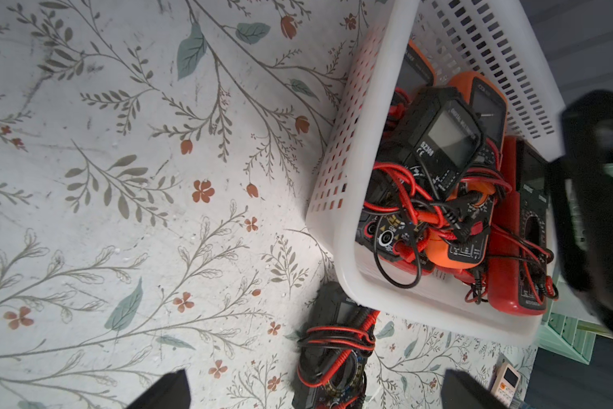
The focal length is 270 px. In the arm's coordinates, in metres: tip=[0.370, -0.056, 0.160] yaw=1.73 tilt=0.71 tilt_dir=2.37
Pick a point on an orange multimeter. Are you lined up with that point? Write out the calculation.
Orange multimeter: pixel (447, 254)
Going straight down, the gripper lands at: (207, 290)
Gap right in the image ≈ 0.195 m
Gap up in the image ≈ 0.019 m
Image right, in the arm's axes = (cos(yaw), sin(yaw)) = (cos(1.73), sin(1.73)) = (-0.159, 0.987)
Image up, in the arm's axes = (-sin(yaw), cos(yaw)) = (-0.987, -0.159)
Move = gap right × image right + gap up × image up = 0.195 × (-0.159, 0.987) + 0.019 × (-0.987, -0.159) = (-0.050, 0.189) m
Target = tip + move = (0.370, -0.056) + (-0.050, 0.189) = (0.320, 0.133) m
Length of the move = √((-0.050)² + 0.189²) = 0.196 m
Lined up (within 0.02 m)? 0.196 ≥ 0.02, so no
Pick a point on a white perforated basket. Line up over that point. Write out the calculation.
White perforated basket: pixel (469, 28)
Going straight down, the gripper lands at: (207, 290)
Gap right in the image ≈ 0.220 m
Gap up in the image ≈ 0.215 m
Image right, in the arm's axes = (cos(yaw), sin(yaw)) = (cos(1.73), sin(1.73)) = (-0.159, 0.987)
Image up, in the arm's axes = (-sin(yaw), cos(yaw)) = (-0.987, -0.159)
Move = gap right × image right + gap up × image up = 0.220 × (-0.159, 0.987) + 0.215 × (-0.987, -0.159) = (-0.247, 0.183) m
Target = tip + move = (0.370, -0.056) + (-0.247, 0.183) = (0.123, 0.127) m
Length of the move = √((-0.247)² + 0.183²) = 0.307 m
Lined up before the move (within 0.02 m)? 0.307 ≥ 0.02, so no
